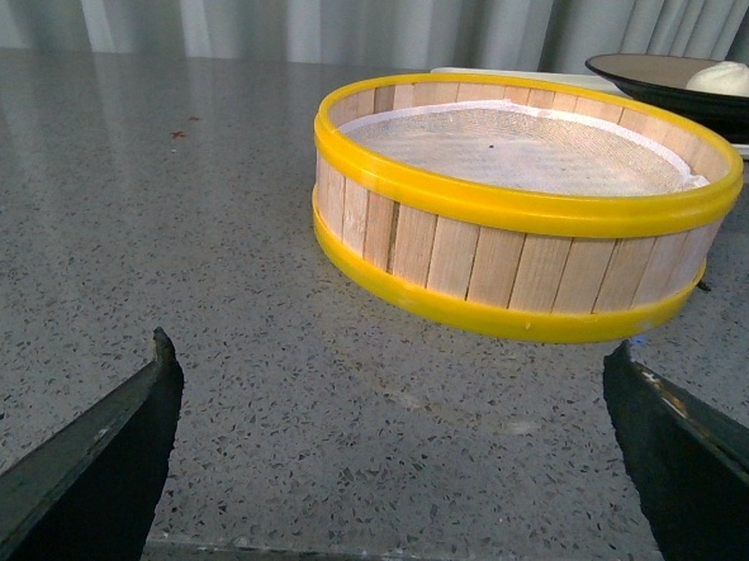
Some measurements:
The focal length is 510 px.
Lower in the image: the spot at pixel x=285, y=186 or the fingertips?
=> the fingertips
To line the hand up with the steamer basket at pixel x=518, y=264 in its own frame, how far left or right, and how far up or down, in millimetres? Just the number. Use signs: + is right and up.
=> +61, -31
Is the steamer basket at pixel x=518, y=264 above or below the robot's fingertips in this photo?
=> above
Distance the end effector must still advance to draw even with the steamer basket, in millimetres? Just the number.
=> 97
